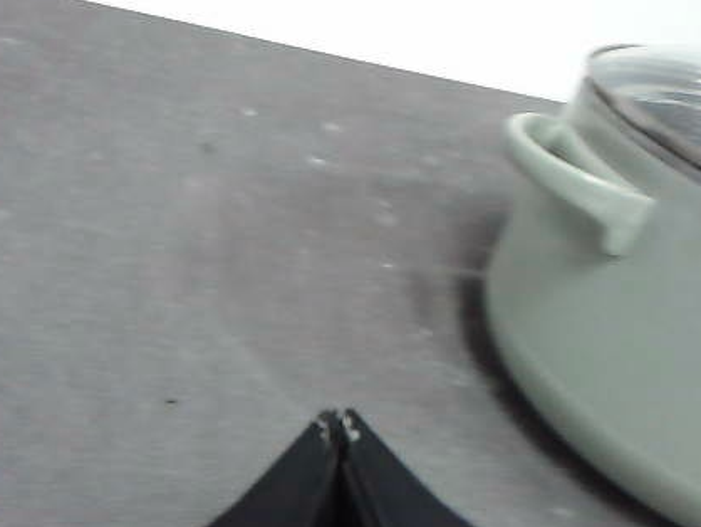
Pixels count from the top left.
(1) Test item: indicate whether the pot at pixel column 673, row 281 is located left or right of the gripper.
Solution: right
(2) Along the gripper's forward direction, how far do the fingertips have left to the pot at pixel column 673, row 281? Use centimetres. Leave out the unit.
Solution: 13.3
